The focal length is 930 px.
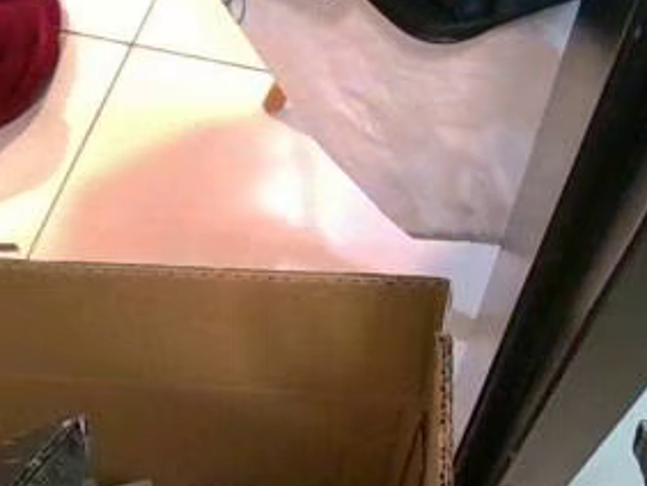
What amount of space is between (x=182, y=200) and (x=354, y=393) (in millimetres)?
531

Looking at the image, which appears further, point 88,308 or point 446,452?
point 88,308

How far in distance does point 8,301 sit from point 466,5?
10.90 inches

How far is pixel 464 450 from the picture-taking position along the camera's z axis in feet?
1.207

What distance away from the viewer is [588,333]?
0.216 meters

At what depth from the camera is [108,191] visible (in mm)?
964

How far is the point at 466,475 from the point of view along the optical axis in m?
0.374

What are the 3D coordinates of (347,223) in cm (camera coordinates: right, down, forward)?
(2.4, -1.7, 93.8)

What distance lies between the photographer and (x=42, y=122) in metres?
1.008

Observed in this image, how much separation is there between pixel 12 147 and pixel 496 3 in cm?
65.4

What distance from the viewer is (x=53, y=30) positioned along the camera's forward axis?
103.7 cm

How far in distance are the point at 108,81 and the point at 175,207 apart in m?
0.187

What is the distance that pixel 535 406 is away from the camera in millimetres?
272

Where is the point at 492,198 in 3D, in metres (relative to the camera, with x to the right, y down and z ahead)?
(0.116, -0.029, 0.646)

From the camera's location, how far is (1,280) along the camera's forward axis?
40.7 centimetres

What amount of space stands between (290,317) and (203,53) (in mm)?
696

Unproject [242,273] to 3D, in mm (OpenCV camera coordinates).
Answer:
(-35, 14, 396)

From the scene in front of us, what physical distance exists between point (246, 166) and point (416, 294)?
59.9cm

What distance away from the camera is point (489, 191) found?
0.642 metres
